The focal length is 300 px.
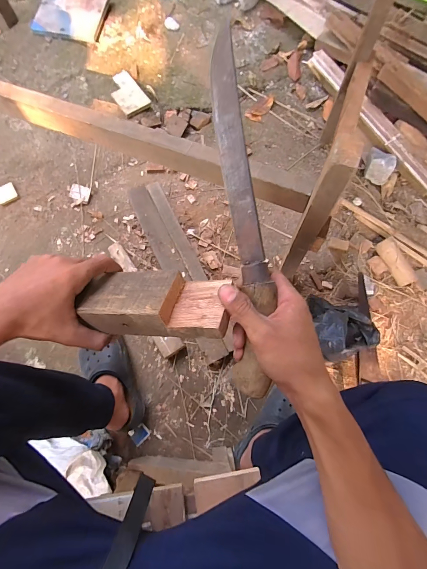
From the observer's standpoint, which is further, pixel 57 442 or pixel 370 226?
pixel 370 226

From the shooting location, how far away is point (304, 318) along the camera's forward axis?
0.272 meters

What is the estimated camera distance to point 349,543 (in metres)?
0.266

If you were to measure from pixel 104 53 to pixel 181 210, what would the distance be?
729mm

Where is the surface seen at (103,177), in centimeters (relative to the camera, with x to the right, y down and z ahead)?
(-35.3, -34.3, 95.2)

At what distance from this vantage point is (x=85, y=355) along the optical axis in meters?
0.734

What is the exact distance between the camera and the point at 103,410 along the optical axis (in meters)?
0.604

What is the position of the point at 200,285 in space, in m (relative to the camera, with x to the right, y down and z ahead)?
(-0.014, 0.001, 0.319)

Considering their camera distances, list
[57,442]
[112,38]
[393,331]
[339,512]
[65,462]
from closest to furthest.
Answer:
[339,512]
[65,462]
[57,442]
[393,331]
[112,38]

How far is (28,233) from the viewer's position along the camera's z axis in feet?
2.929

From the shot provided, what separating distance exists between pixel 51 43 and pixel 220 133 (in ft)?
4.191

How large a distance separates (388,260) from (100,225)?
2.749 ft

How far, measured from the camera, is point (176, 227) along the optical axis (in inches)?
32.71

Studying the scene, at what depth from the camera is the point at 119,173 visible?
0.960 metres

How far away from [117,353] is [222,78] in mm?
623

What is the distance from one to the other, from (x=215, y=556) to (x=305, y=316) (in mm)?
322

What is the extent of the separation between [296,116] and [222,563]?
3.793 ft

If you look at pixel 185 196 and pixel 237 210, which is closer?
pixel 237 210

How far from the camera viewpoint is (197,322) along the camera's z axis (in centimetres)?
28.3

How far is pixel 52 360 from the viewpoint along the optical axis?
79.0 cm

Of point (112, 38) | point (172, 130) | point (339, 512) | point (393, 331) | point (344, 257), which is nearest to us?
point (339, 512)

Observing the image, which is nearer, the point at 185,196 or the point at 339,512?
the point at 339,512

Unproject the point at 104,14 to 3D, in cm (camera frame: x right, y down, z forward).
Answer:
(-41.5, -103.2, 113.7)
